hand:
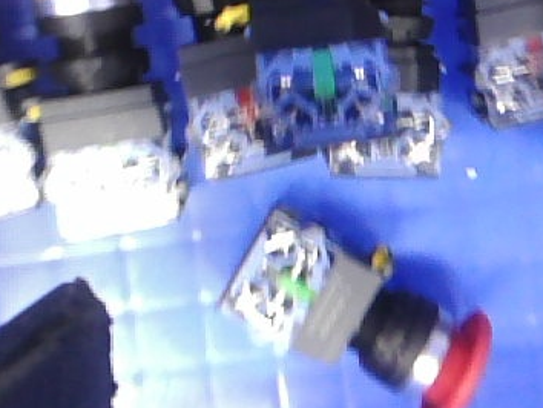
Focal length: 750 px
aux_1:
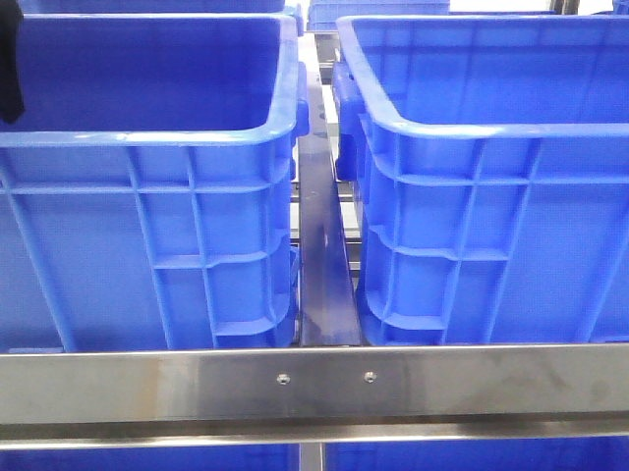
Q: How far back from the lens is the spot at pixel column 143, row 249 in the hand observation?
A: 24.4 centimeters
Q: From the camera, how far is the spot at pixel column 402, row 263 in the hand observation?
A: 24.3 centimeters
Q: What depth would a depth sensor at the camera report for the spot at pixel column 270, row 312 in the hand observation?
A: 21.9 centimeters
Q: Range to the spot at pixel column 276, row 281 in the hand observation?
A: 21.8 centimeters
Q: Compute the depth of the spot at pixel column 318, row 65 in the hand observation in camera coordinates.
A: 17.6 centimeters
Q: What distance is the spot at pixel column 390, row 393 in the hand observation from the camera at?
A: 24.9 centimeters
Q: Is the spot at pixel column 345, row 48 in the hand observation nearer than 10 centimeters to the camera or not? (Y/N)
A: N
